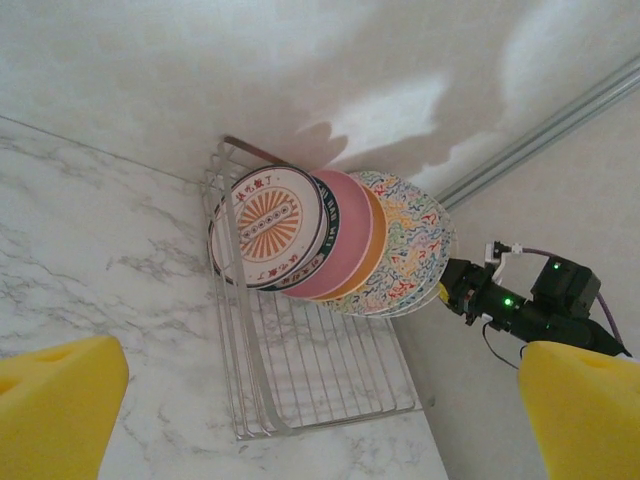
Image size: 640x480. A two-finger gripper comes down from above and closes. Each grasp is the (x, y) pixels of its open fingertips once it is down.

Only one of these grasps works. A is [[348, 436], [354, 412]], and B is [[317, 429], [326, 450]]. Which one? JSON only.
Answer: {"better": "A", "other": "slips"}

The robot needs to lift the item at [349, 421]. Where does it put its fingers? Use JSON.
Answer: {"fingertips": [[350, 412], [356, 433]]}

